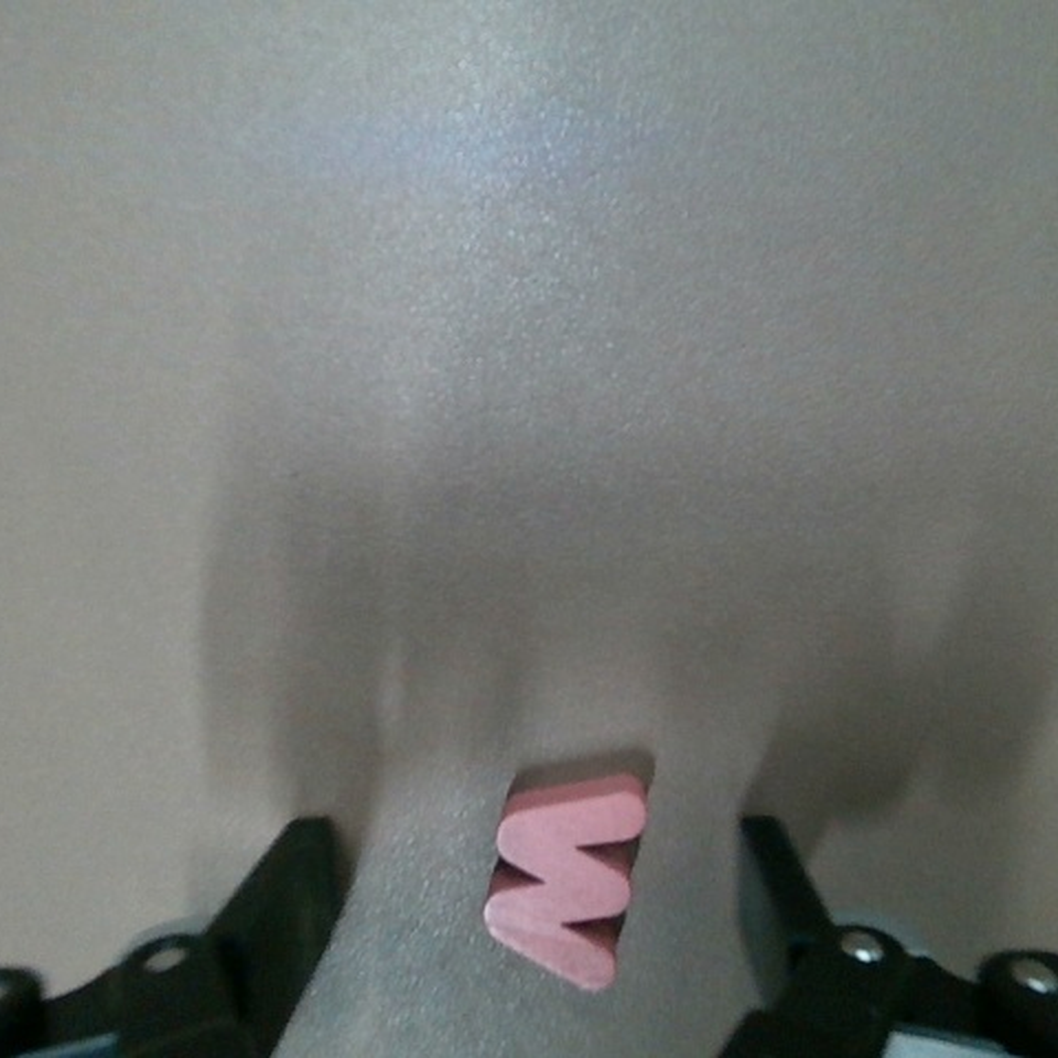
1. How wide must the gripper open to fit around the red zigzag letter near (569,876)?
~2.0 cm
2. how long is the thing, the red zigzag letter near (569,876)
~3.1 cm
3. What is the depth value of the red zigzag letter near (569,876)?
~14.1 cm
